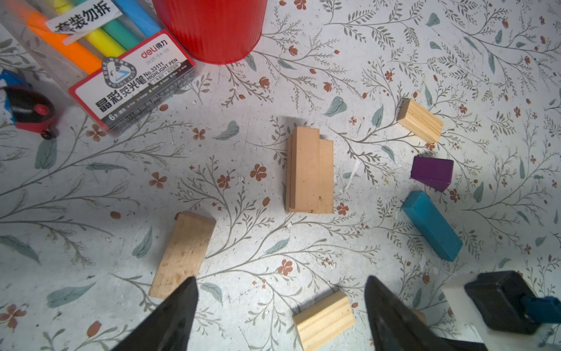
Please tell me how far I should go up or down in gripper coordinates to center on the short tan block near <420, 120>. Up 0.033 meters
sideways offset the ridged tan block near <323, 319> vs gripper Right 0.044 meters
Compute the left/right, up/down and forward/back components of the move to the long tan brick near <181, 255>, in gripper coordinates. Left 0.076 meters, down 0.034 meters and forward 0.052 meters
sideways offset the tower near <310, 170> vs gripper Right 0.031 meters
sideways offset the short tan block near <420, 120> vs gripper Right 0.184 meters
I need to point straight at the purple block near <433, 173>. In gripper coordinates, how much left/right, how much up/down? Right 0.195 meters and down 0.021 meters
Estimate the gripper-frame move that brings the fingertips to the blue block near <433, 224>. Right 0.191 meters, down 0.072 meters and forward 0.129 meters
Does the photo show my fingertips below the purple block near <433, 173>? Yes
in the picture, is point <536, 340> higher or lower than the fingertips Lower
